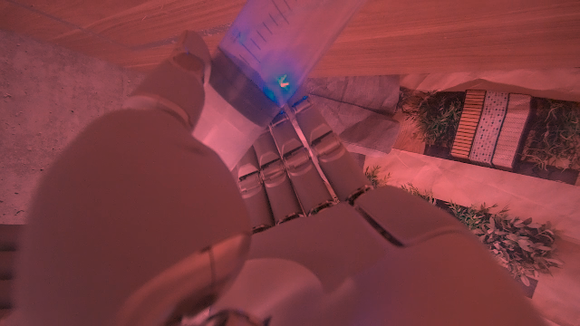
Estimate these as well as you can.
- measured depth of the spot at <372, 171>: 454 mm
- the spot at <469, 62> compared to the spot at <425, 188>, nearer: the spot at <469, 62>
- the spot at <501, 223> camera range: 366 mm
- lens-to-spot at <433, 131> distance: 401 mm
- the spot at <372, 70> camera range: 439 mm
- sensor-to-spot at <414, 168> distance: 415 mm
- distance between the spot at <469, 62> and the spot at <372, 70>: 160 mm
